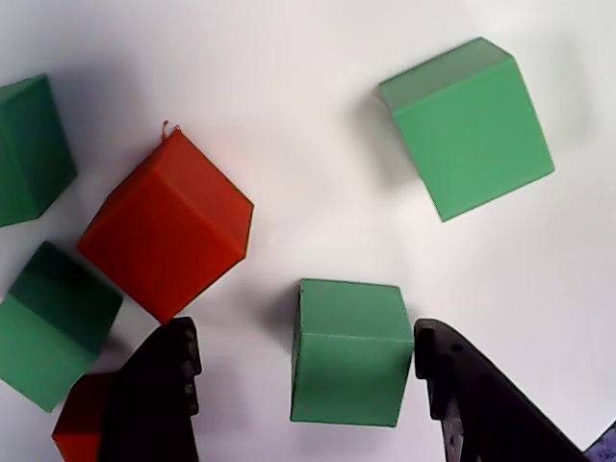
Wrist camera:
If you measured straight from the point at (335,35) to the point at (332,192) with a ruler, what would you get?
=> 0.030m.
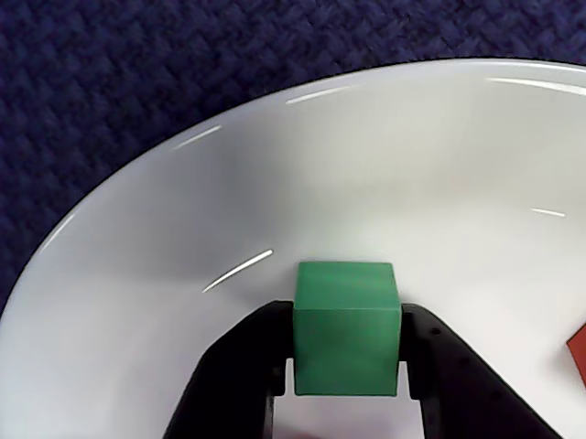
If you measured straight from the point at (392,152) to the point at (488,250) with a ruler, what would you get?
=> 0.031m.
